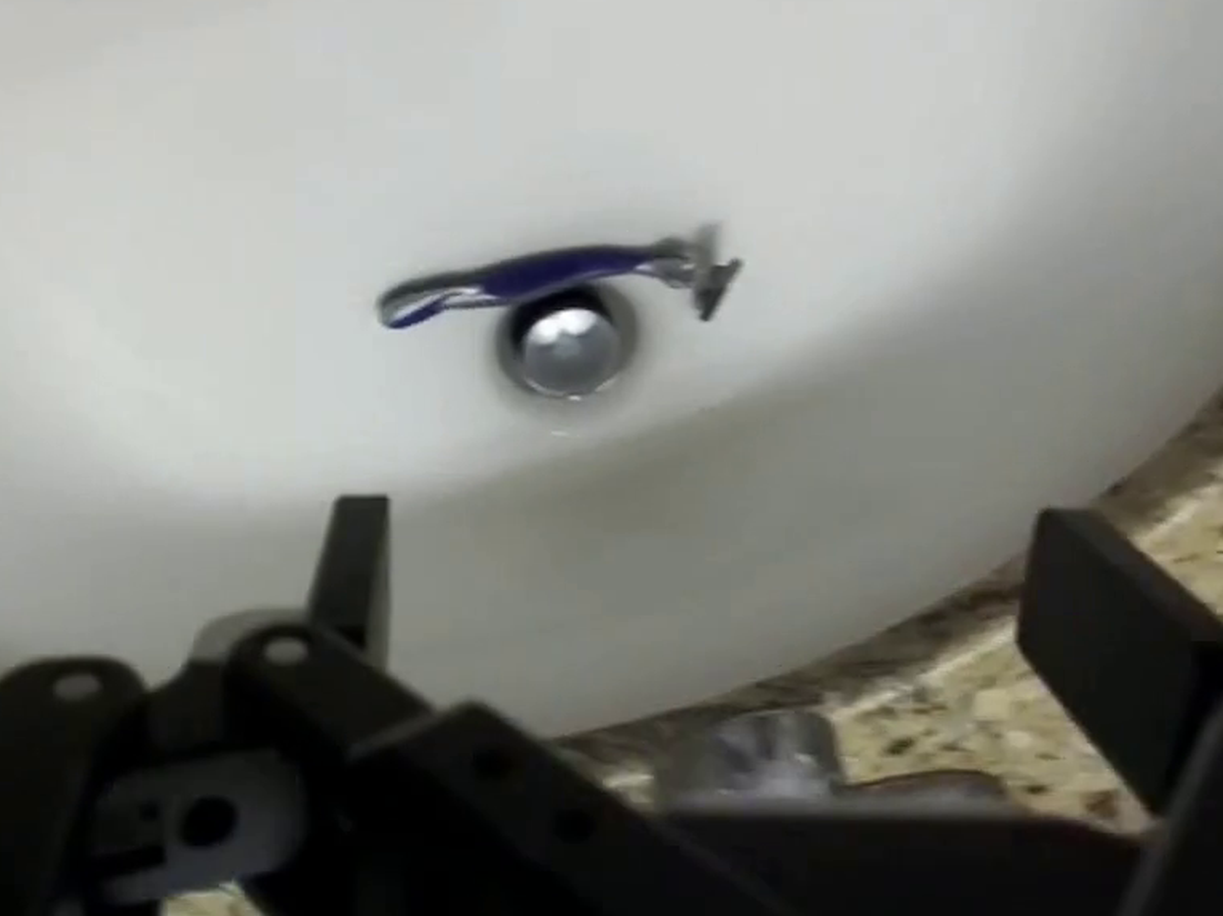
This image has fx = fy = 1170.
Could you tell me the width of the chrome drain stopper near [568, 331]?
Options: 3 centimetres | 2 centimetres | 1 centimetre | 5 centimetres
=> 5 centimetres
